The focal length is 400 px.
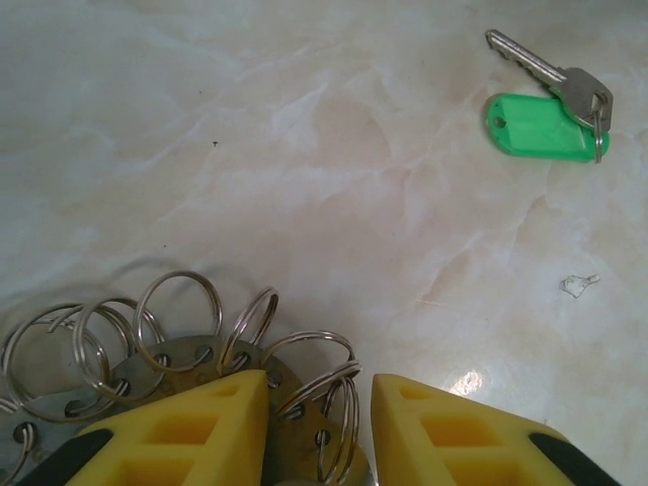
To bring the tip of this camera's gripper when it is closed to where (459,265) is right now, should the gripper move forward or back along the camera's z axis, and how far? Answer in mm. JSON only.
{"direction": "forward", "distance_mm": 25}

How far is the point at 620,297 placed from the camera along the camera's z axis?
0.133m

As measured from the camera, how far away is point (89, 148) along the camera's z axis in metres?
0.097

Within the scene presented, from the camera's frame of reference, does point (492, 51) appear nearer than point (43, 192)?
No

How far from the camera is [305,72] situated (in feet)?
0.379

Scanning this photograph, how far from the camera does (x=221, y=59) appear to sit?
0.110 m

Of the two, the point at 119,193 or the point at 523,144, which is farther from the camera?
the point at 523,144

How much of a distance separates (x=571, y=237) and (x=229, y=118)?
11.5 cm

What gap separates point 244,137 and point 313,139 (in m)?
0.019

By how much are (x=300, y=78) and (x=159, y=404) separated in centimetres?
9.2

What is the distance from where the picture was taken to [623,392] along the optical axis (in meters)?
0.127

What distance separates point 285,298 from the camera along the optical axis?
10.4 cm

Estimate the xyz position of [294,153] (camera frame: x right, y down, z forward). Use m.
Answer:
(-0.006, -0.026, 0.111)

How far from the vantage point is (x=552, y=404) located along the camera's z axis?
0.392 ft

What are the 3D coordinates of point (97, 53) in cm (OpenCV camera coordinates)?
(-5.6, -5.0, 10.1)

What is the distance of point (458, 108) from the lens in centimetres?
12.7

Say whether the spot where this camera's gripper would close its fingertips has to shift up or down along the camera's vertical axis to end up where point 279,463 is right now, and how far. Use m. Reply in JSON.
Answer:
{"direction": "down", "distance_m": 0.017}

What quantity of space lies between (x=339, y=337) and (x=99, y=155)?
3.00 inches

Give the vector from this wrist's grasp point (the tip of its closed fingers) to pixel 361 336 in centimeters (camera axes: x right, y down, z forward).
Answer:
(1.1, -1.0, 1.4)

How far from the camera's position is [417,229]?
117 millimetres

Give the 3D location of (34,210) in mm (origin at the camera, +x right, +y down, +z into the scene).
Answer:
(-66, -8, 92)

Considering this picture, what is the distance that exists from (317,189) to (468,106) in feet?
0.197

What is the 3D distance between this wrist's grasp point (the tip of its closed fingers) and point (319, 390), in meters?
0.008

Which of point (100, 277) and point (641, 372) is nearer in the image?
point (100, 277)

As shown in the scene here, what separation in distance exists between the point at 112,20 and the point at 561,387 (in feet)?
0.544
